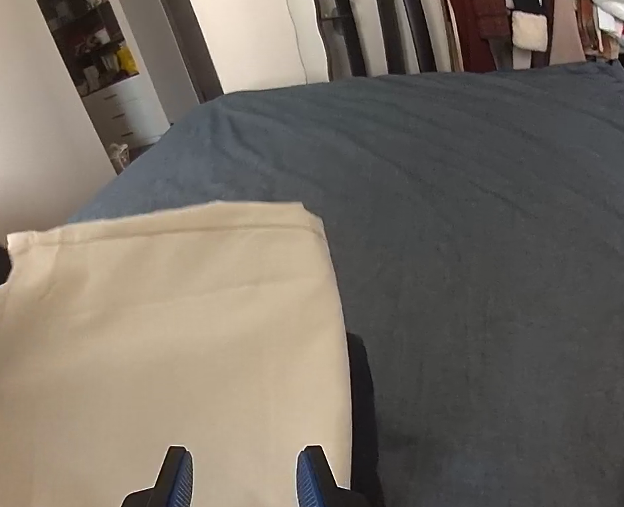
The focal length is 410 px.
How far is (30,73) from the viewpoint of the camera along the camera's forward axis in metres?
1.795

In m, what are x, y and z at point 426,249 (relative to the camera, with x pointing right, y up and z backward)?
(0.128, 0.008, -0.447)

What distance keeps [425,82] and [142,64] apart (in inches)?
101.05

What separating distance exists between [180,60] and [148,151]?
8.649 feet

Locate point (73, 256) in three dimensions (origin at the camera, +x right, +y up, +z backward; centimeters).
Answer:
(-11.7, 0.3, -18.0)

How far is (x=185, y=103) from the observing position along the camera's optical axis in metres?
3.276

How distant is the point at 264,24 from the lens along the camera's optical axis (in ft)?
5.195

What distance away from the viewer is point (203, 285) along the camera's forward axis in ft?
0.590

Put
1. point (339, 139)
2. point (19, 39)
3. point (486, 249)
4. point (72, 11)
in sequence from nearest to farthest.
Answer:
point (486, 249), point (339, 139), point (19, 39), point (72, 11)

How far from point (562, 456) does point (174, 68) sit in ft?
11.715

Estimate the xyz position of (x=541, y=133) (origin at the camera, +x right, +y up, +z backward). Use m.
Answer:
(0.458, 0.261, -0.705)

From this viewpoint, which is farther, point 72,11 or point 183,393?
point 72,11

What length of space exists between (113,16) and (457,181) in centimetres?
343.9

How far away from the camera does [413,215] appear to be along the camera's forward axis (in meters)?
0.507

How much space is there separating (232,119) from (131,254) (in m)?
0.940

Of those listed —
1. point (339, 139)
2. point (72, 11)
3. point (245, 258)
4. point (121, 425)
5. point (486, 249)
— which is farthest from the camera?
point (72, 11)

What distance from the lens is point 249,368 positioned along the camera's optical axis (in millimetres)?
157

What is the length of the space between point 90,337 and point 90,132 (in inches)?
103.10

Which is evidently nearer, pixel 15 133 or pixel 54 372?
pixel 54 372

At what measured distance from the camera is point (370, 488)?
0.787ft

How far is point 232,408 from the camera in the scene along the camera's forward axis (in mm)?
145

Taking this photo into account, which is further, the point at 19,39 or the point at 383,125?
the point at 19,39

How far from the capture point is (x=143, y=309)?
0.561 ft
